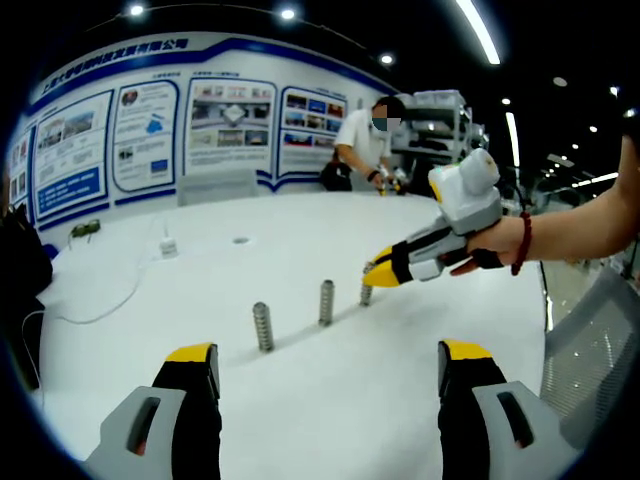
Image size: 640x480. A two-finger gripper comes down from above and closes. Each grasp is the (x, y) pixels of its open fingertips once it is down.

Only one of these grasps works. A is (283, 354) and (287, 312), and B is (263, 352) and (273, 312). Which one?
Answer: B

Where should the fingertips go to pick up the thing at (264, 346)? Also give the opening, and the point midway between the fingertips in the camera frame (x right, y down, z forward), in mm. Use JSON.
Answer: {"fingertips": [[249, 327], [278, 333]], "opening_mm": 31, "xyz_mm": [-59, 83, 188]}

